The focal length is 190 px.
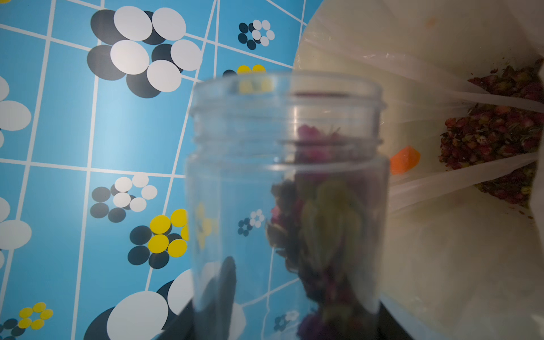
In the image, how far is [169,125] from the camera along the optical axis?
369mm

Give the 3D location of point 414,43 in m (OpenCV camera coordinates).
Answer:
(0.143, -0.116, 0.203)

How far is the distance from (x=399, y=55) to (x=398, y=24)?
1.16 inches

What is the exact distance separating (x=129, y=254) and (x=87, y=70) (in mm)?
310

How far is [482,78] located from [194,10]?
1.573 ft

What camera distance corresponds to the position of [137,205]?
0.355 m

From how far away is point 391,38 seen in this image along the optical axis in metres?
0.203

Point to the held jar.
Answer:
[283,182]

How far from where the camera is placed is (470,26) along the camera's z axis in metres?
0.187

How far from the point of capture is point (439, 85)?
0.229 metres

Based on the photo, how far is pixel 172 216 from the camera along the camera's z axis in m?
0.381

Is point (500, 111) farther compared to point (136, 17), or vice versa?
point (136, 17)

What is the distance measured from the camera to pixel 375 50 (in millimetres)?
210

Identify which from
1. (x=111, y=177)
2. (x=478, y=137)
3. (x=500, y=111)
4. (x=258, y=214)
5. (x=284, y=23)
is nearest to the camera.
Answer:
(x=258, y=214)

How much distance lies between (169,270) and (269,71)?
45.9 centimetres

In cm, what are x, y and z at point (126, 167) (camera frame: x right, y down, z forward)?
(-28.1, 1.2, 34.3)

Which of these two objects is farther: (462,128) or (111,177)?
(111,177)

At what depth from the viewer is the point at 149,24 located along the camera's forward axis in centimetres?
35.0
